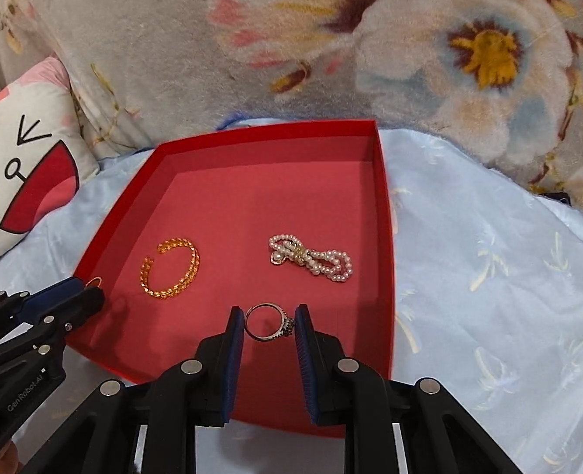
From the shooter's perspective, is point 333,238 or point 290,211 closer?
point 333,238

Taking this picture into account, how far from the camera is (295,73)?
0.779 ft

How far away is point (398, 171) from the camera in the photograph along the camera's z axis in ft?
0.76

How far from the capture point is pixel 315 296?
0.19m

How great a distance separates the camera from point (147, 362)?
0.17 m

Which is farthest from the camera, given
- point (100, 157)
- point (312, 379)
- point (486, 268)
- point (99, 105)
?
point (100, 157)

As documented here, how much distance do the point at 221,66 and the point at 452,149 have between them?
0.26 meters

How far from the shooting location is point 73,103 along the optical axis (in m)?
0.36

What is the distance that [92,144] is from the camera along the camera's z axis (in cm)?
42.0

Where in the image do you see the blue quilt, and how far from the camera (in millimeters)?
(487,283), 165 millimeters

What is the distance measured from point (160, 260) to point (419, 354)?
228 millimetres

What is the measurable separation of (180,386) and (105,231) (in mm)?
211

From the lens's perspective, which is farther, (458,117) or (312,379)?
(458,117)

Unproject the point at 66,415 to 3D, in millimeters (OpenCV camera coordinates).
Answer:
(-188, 150, 128)

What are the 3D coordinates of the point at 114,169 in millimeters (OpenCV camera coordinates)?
(-277, -111, 351)

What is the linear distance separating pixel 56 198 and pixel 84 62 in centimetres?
23.4

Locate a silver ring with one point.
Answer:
(269, 321)

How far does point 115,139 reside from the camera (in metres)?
0.40

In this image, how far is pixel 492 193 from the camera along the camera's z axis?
19.5 cm
